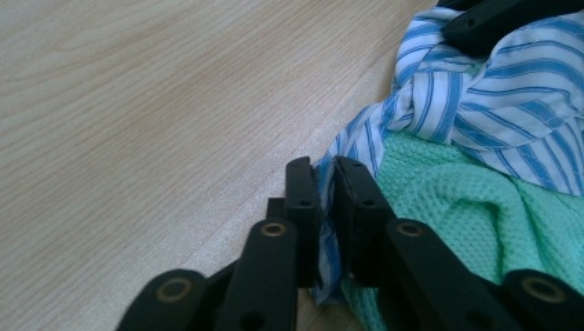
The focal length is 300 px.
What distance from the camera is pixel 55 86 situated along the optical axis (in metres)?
0.119

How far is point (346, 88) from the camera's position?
0.129 m

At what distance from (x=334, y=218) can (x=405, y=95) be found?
0.046 m

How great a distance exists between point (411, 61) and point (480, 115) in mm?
34

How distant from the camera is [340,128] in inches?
4.85

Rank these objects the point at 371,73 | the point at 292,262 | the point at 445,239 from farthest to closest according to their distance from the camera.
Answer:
the point at 371,73, the point at 445,239, the point at 292,262

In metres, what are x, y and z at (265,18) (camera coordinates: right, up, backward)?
(-0.012, 0.067, -0.136)

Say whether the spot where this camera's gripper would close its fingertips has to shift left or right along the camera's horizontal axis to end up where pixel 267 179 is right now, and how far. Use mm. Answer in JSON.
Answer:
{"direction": "left", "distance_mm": 19}

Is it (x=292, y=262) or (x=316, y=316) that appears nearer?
(x=292, y=262)

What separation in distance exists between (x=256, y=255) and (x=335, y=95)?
8.5 centimetres

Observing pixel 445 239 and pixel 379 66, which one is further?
pixel 379 66

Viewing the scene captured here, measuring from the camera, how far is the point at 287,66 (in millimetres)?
130

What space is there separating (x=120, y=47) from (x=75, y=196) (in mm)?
64

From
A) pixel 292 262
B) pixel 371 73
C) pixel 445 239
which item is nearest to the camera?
pixel 292 262

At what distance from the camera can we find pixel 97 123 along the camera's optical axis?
0.382 feet

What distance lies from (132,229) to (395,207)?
3.54 inches

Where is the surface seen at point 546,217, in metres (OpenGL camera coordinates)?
(0.074, -0.015, -0.087)

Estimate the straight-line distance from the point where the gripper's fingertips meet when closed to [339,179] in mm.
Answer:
27

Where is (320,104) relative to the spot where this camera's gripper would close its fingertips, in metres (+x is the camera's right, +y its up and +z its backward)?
(0.002, 0.033, -0.012)

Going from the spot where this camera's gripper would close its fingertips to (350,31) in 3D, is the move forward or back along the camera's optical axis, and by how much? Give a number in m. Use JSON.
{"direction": "forward", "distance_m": 0.024}

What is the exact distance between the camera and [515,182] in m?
0.090

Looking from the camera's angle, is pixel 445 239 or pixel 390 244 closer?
pixel 390 244

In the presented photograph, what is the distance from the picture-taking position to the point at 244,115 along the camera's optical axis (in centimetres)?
12.2

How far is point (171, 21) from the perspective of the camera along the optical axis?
0.132 meters

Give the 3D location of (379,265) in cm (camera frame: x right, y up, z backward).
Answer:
(2.1, -2.4, -7.2)

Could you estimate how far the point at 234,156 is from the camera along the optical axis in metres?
0.117

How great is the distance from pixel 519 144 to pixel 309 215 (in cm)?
7.6
